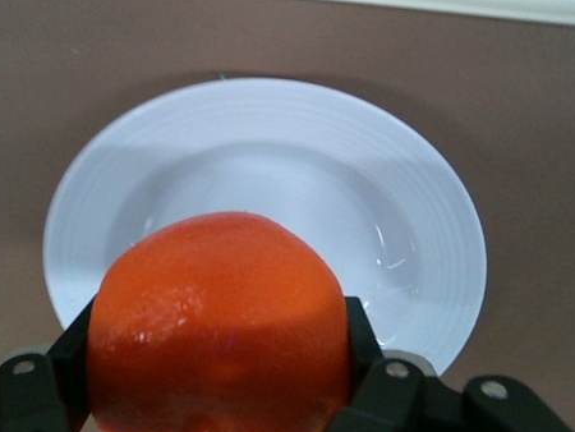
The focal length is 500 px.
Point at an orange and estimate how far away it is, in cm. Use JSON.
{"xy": [216, 326], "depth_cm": 11.6}
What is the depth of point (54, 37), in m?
0.24
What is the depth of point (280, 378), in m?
0.12
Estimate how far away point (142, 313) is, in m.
0.12
